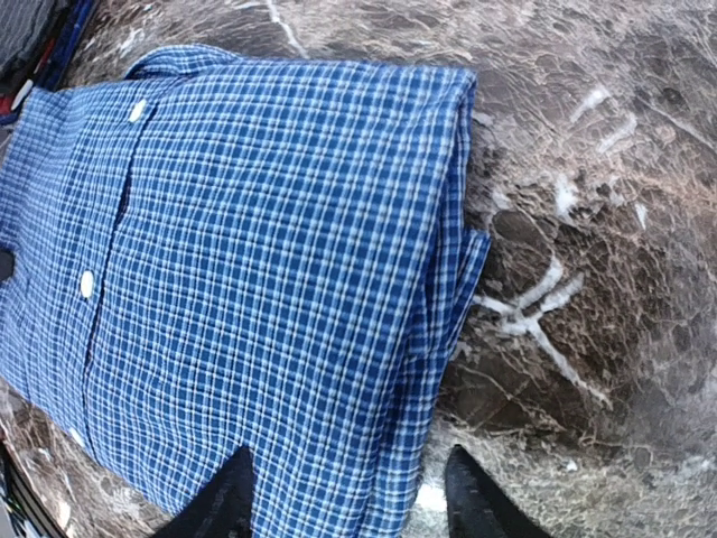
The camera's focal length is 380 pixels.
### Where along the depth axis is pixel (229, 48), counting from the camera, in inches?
7.5 in

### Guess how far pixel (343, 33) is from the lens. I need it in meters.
0.162 m

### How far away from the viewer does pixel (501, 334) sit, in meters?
0.128 m

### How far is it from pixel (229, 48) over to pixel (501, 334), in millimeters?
205 mm

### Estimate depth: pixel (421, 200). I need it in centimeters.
10.8 cm

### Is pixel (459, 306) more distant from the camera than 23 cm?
no

